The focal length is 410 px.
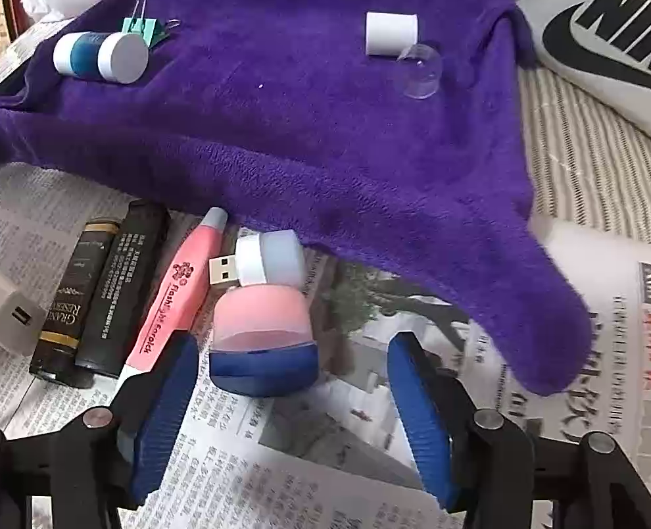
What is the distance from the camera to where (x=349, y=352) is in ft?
0.467

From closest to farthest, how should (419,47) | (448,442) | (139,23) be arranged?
(448,442) → (419,47) → (139,23)

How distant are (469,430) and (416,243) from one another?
73mm

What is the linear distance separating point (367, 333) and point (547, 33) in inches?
8.99

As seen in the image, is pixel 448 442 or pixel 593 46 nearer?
pixel 448 442

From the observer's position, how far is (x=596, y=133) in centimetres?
20.4

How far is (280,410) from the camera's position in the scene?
0.132 m

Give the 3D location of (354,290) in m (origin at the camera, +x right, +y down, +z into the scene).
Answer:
(0.011, 0.010, 0.154)

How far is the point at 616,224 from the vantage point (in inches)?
6.59

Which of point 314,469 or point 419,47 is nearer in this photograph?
point 314,469

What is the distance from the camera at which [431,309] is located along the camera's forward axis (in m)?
0.149

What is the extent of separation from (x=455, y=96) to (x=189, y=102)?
154mm

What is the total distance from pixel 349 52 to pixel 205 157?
144mm

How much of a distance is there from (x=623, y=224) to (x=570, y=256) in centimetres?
5.2

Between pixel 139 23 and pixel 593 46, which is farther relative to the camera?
pixel 139 23

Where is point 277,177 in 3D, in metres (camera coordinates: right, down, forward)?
(-0.016, -0.030, 0.138)

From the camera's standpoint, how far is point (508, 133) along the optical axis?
0.148 m

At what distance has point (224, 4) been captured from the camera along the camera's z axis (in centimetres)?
27.3

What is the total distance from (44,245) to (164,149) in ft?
0.293

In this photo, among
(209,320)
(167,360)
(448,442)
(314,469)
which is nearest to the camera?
(448,442)

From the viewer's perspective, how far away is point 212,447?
0.407 ft

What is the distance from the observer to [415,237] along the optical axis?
0.443ft

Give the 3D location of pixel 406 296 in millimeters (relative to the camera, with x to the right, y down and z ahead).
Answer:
(31, 12, 152)
